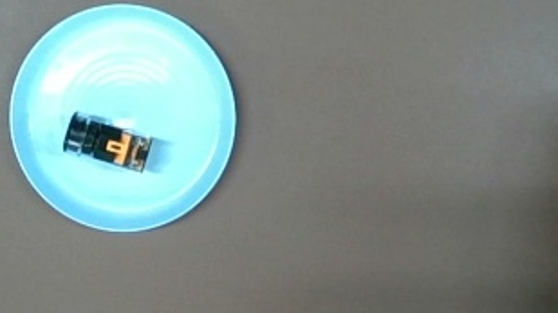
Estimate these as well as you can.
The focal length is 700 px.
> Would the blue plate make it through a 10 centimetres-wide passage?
no
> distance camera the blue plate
about 58.4 centimetres
